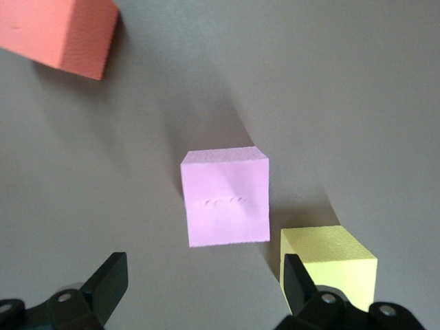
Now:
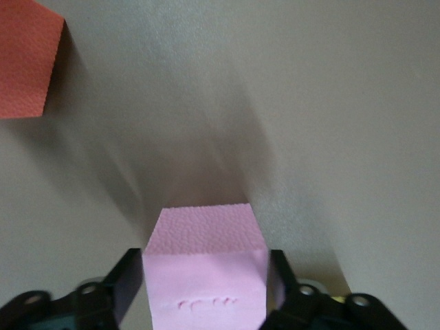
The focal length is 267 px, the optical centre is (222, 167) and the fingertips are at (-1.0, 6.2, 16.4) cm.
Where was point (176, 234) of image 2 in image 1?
[202, 157]
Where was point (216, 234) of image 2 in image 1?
[230, 156]
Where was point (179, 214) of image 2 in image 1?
[201, 152]
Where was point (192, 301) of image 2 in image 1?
[215, 199]
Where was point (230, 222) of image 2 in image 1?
[241, 152]
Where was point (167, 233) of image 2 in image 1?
[195, 157]
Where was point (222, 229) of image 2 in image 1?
[235, 154]
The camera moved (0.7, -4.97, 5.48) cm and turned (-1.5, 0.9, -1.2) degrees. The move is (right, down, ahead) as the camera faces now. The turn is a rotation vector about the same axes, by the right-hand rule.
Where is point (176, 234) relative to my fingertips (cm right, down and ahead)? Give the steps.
Same point in image 1: (202, 157)
Lens distortion: small
Without the rotation = (202, 157) rotated by (1.5, -0.9, 1.2) degrees = (198, 150)
Shift in y = 150 - 234 = -84 px
Pixels from centre = 150 - 167 = -17 px
Depth = (focal length * move down - pixels from centre * move ahead) / shift = (267 * (-4.97) - (-17) * 5.48) / (-84) = (-1326.99 - (-93.16)) / (-84) = -1233.83 / (-84) = 14.7 cm
Right of the camera = (x - centre x) * depth / focal length = (176 - 222) * 14.7 / 267 = -2.5 cm
Down from the camera = (y - centre y) * depth / focal length = (234 - 167) * 14.7 / 267 = 3.7 cm
Offset = (right, down, depth) - fingertips = (-2.5, 3.7, 14.7) - (-1.0, 6.2, 16.4) = (-1.5, -2.5, -1.7) cm
Would closing now pinch that exact spot? no
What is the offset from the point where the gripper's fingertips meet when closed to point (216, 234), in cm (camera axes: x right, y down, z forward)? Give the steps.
Same point in image 1: (230, 156)
Lens distortion: small
Without the rotation = (230, 156) rotated by (1.5, -0.9, 1.2) degrees = (226, 149)
Shift in y = 149 - 234 = -85 px
Pixels from centre = 149 - 167 = -18 px
Depth = (focal length * move down - pixels from centre * move ahead) / shift = (267 * (-4.97) - (-18) * 5.48) / (-85) = (-1326.99 - (-98.64)) / (-85) = -1228.35 / (-85) = 14.5 cm
Right of the camera = (x - centre x) * depth / focal length = (216 - 222) * 14.5 / 267 = -0.3 cm
Down from the camera = (y - centre y) * depth / focal length = (234 - 167) * 14.5 / 267 = 3.6 cm
Offset = (right, down, depth) - fingertips = (-0.3, 3.6, 14.5) - (-1.0, 6.2, 16.4) = (0.7, -2.6, -1.9) cm
Would closing now pinch that exact spot? no
